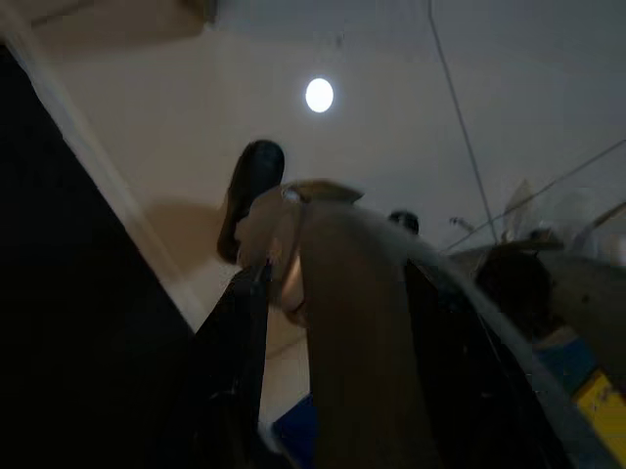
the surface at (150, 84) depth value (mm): 559
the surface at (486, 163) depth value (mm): 769
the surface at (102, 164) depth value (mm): 561
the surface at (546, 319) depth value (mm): 374
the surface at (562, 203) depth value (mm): 854
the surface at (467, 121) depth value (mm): 734
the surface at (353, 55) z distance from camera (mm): 636
